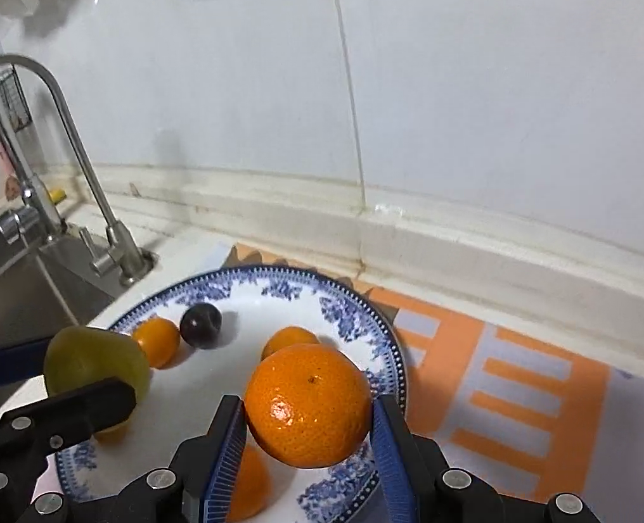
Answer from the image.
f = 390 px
Input: Can you tell how far the spot at pixel 144,385 is from the camera, in cm?
Output: 14.4 centimeters
Input: What distance is the spot at pixel 390,324 from the camera at, in cm?
Output: 23.9 centimeters
Input: distance camera the spot at pixel 58,316
I need it in cm.
Output: 34.1 centimeters
Input: How much distance separates the camera from the spot at pixel 229,17, in cm?
Output: 24.1 centimeters
Input: Is the spot at pixel 488,511 set back farther from the camera than the spot at pixel 189,26? True or false?
Output: false
Input: Does the gap between the lens and the spot at pixel 167,432 exceed 50 centimeters? True or false?
Output: false
